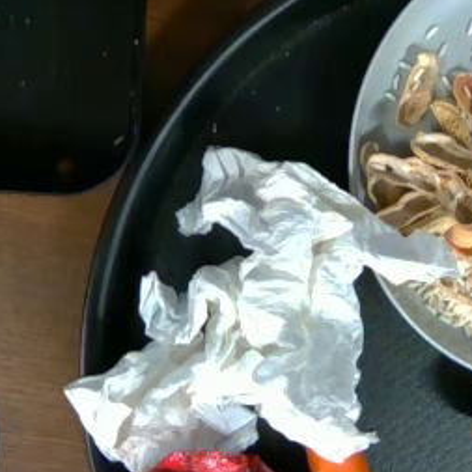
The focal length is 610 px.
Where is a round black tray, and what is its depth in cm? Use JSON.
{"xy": [267, 96], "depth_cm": 25.3}
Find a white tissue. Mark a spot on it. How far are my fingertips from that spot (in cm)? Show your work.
Where the fingertips would meet: pixel (286, 402), depth ~ 9.5 cm
White tissue: pixel (250, 351), depth ~ 21.6 cm
Forward = object depth - fingertip depth = 21.6 - 9.5 = 12.1 cm
Right of the fingertips ~ -1.4 cm
Down from the fingertips ~ 2.5 cm
Straight-line distance = sqrt(forward**2 + right**2 + down**2) = sqrt(12.1**2 + (-1.4)**2 + 2.5**2) = 12.4 cm
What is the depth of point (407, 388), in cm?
26.5
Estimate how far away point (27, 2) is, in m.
0.242
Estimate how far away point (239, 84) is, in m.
0.250
